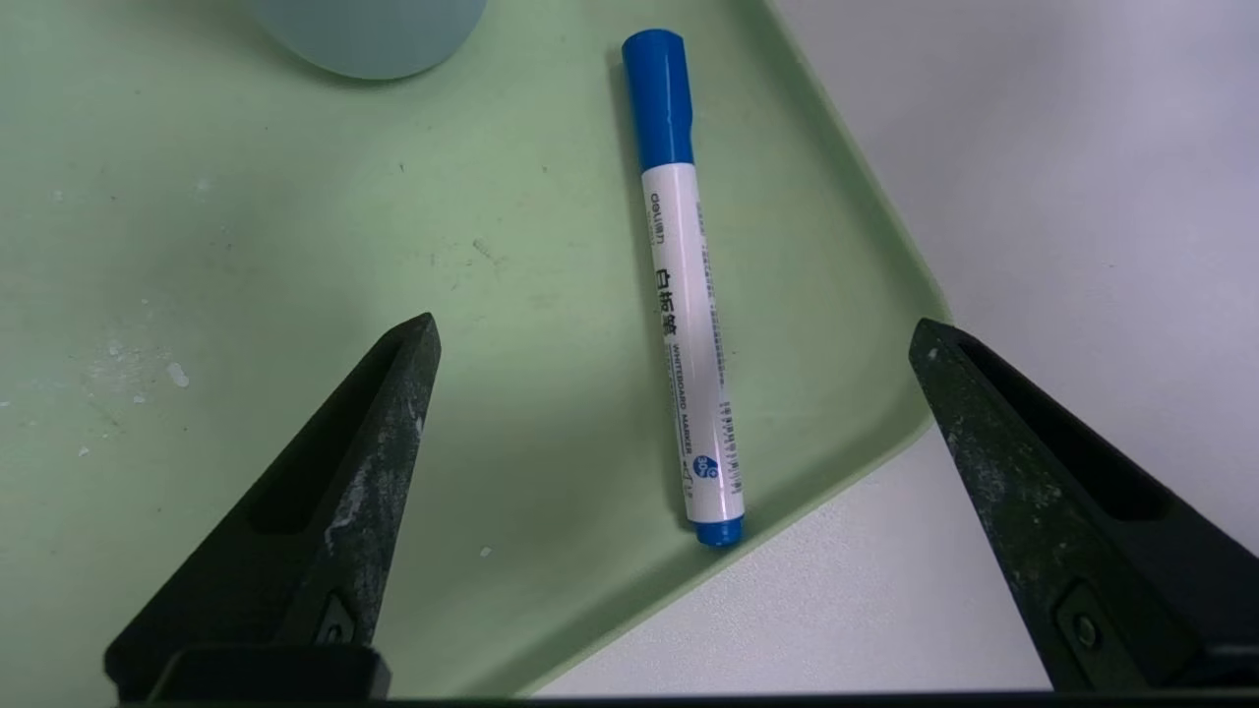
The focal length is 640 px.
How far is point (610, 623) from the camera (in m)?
0.183
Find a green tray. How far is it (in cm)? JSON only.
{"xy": [245, 246], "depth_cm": 17.7}
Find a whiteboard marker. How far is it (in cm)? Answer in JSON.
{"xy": [684, 296], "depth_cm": 17.4}
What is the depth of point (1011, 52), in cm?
20.1
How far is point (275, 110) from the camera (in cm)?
17.9
